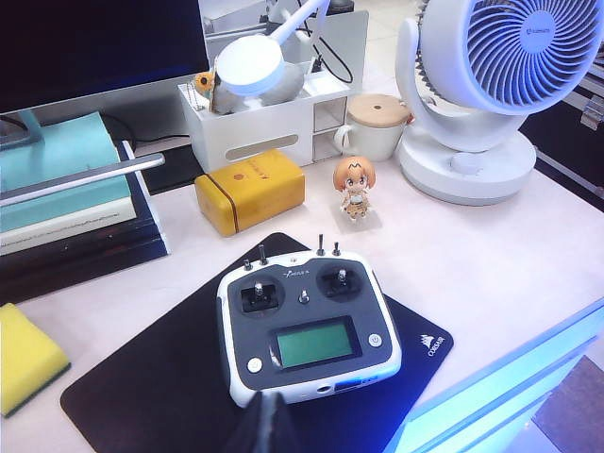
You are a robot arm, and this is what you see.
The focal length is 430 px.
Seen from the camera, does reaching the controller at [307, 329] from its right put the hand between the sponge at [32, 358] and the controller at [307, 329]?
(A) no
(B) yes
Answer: A
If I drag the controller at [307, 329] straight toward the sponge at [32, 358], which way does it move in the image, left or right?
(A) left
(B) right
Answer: A
